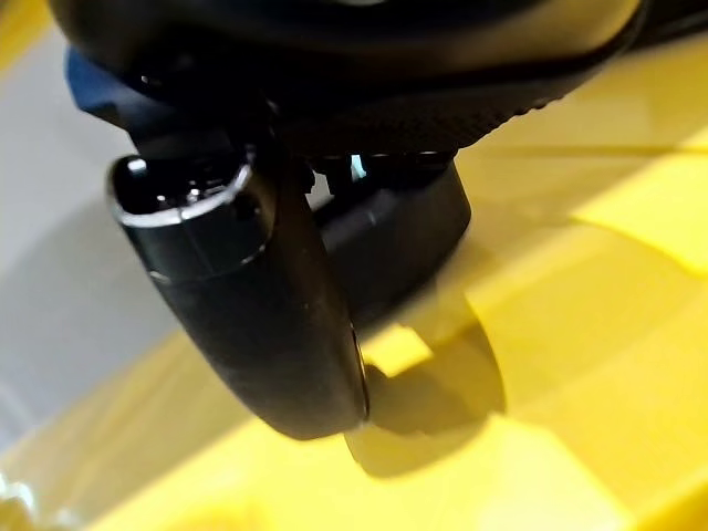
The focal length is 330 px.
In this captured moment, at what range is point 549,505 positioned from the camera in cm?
8.9

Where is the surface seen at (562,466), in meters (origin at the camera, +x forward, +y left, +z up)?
(0.092, -0.058, -0.052)

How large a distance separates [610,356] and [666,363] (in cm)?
1.3

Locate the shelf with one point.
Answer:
(574, 365)

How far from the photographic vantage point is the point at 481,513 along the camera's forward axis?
0.312 feet

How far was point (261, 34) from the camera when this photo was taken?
40 mm

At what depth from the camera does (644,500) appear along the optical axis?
7.9 centimetres

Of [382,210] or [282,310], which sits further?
[382,210]

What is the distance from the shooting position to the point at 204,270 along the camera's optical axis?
5.6cm

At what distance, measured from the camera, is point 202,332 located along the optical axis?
0.064 meters

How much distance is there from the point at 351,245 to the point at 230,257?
77 mm

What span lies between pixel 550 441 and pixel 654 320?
0.052 meters

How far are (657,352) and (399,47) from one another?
114mm

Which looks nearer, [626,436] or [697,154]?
[626,436]

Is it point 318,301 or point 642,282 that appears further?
point 642,282

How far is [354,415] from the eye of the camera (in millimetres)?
91

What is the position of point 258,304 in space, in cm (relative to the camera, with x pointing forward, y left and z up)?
(6.1, 1.7, -0.5)

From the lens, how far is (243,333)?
0.064m
